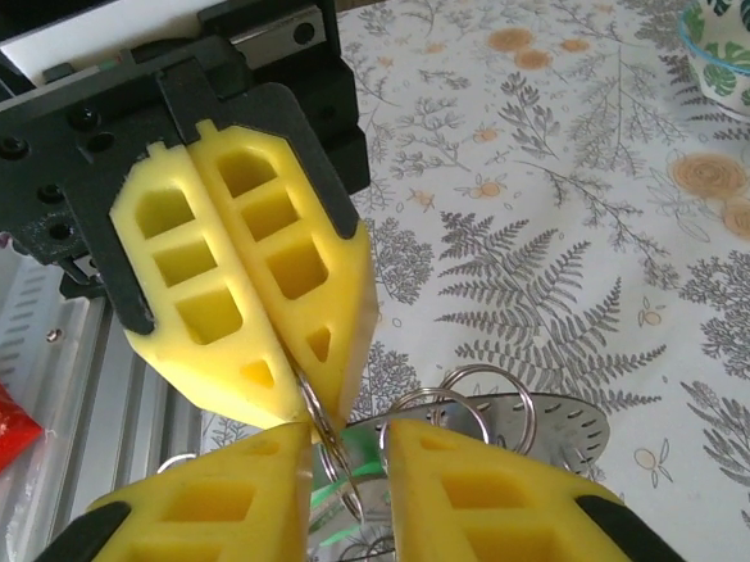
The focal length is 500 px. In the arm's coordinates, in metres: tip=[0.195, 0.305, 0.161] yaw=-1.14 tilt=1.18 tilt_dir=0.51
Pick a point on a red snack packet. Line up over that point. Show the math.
Red snack packet: pixel (8, 430)
Spot straight below the gripper: (349, 444)
Offset right in the image ≈ -0.209 m
Offset up in the image ≈ 0.073 m
Image right, in the arm's axes = (cos(yaw), sin(yaw)) = (cos(-1.14), sin(-1.14)) = (0.418, -0.909)
Image up, in the arm's axes = (-sin(yaw), cos(yaw)) = (0.909, 0.418)
Move = offset right × image right + offset up × image up = -0.209 × (0.418, -0.909) + 0.073 × (0.909, 0.418) = (-0.021, 0.220) m
Target = tip + move = (0.195, 0.305) + (-0.021, 0.220) = (0.174, 0.525) m
Length of the move = √((-0.021)² + 0.220²) = 0.221 m
Lined up before the move (within 0.02 m)? 0.221 ≥ 0.02, so no
